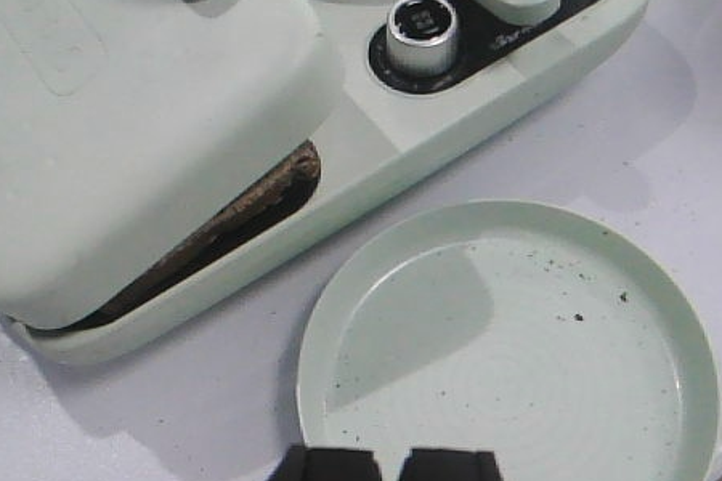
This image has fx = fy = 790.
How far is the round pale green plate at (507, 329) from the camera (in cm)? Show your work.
Actual span ≈ 18.3 cm
Edge pixels: (339, 272), (706, 471)
Apparent span = sqrt((706 - 339)^2 + (471 - 272)^2) = 417 px
Distance = focal length * actual span / apparent span = 790 * 18.3 / 417 = 34.7 cm
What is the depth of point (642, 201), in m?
0.408
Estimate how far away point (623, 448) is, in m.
0.350
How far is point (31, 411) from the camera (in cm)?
37.2
